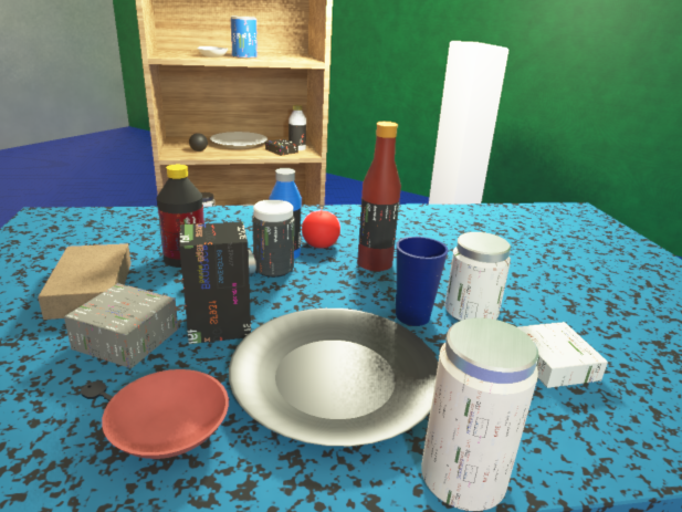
[request] Which has the larger depth value, the plate at (334, 376) or the bottle at (379, 204)?
[reply] bottle
[request] How much distance lies between point (569, 69) and point (455, 473), point to point? Measure in millimetres. Digits only.
[reply] 2487
[request] Give me the range from the camera to the box at (564, 356). Measure in millimetres. Digits only.
[reply] 601
